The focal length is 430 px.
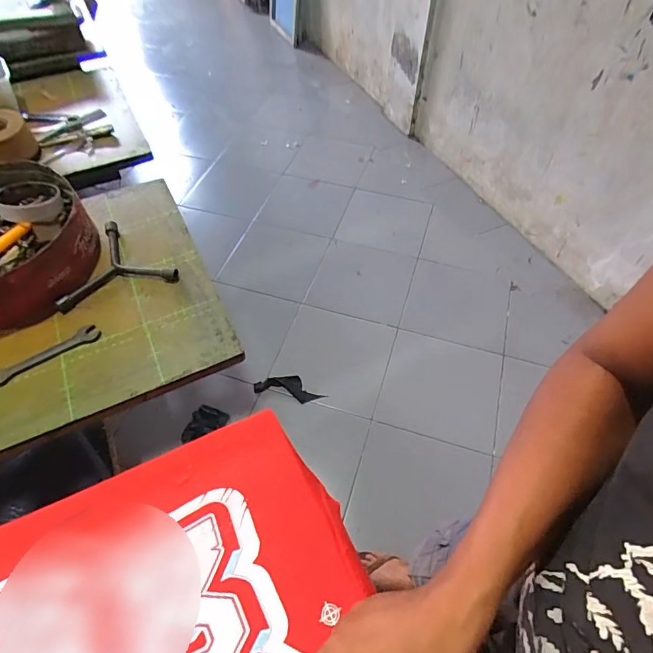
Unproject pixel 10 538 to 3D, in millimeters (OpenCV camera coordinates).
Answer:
(-291, 196, 396)

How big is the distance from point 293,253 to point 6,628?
1.73 m

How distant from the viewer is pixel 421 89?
217.3 cm

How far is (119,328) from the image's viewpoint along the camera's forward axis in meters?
0.55

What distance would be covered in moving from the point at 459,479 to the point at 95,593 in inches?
45.43

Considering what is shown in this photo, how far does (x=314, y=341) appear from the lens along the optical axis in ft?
5.16

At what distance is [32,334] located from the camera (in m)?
0.54

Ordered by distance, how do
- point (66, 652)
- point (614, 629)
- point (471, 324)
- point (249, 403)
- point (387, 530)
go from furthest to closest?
point (471, 324), point (249, 403), point (387, 530), point (66, 652), point (614, 629)

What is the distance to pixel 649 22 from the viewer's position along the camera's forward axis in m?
1.17

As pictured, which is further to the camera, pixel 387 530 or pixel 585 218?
pixel 585 218

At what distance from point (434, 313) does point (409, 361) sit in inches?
15.73

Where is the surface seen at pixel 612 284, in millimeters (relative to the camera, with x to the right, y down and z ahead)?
(1082, -159, 1622)

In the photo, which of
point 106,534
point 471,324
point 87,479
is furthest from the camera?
point 471,324

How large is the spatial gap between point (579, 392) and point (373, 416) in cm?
114.6

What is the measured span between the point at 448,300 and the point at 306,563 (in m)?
1.59

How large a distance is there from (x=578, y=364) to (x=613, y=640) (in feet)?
0.58

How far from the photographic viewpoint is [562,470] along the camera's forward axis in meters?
0.30

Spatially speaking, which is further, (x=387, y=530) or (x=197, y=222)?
(x=197, y=222)

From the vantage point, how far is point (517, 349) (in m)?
1.56

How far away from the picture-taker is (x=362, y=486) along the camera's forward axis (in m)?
1.31

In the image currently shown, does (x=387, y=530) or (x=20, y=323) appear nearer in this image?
(x=20, y=323)

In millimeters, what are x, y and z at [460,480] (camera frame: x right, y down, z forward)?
(413, 474, 1319)

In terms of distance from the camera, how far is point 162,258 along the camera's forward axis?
61.8 centimetres
